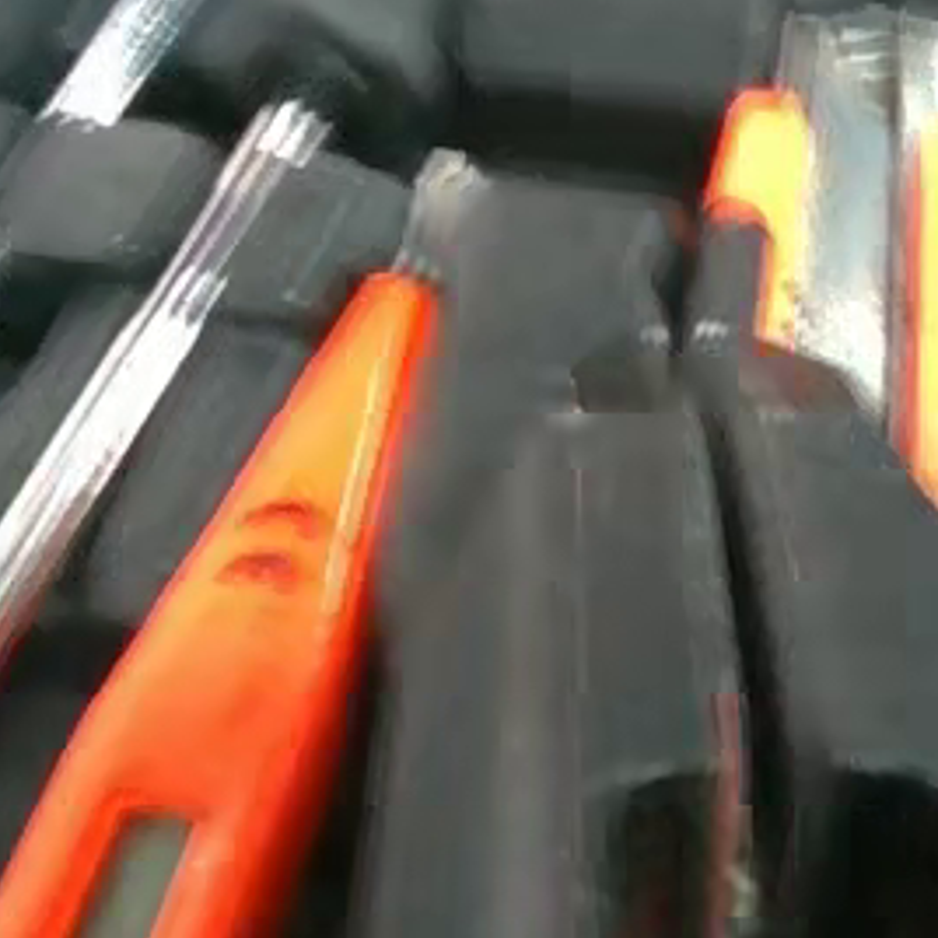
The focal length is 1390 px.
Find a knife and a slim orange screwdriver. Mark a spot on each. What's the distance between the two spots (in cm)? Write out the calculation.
Knife: pixel (859, 211), depth ≈ 12.9 cm
Slim orange screwdriver: pixel (239, 656), depth ≈ 10.0 cm
Offset in the image plane ≈ 6.1 cm
Depth offset = 12.9 - 10.0 = 2.9 cm
Straight-line distance = √(offset in the image plane² + depth offset²) = √(6.1² + 2.9²) = 6.8 cm
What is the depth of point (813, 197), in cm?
12.9
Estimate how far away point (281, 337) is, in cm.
12.4
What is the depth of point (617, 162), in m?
0.155
